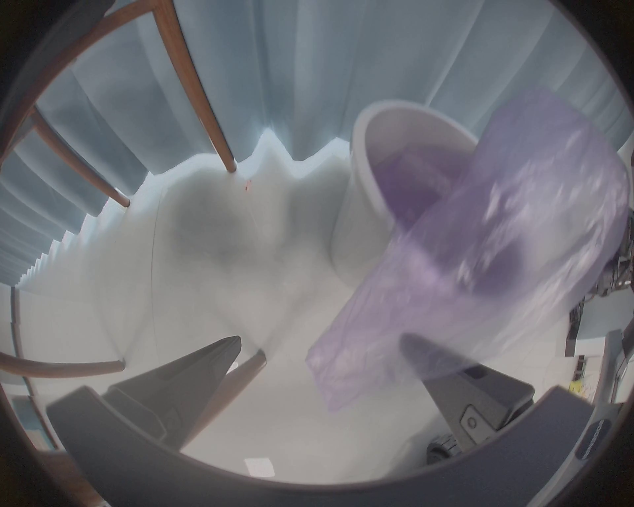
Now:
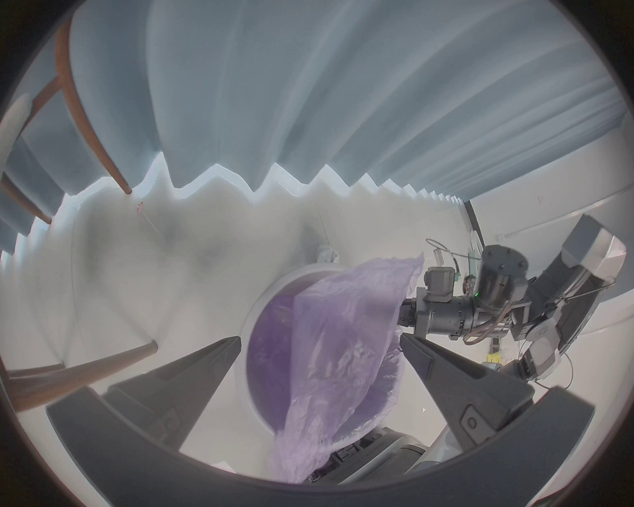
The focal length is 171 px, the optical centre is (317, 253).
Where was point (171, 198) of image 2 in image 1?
[287, 176]
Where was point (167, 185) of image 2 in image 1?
[282, 161]
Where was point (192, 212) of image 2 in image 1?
[315, 192]
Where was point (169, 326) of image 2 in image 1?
[285, 332]
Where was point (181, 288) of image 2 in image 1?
[305, 283]
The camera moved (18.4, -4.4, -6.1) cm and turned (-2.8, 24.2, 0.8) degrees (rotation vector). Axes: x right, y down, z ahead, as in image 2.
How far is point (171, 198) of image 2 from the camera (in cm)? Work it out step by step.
Same point in image 1: (287, 176)
Lens distortion: too large to triangulate
Estimated depth ≈ 37.7 cm
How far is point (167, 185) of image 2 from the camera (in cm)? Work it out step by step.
Same point in image 1: (282, 161)
Lens distortion: too large to triangulate
Estimated depth ≈ 37.6 cm
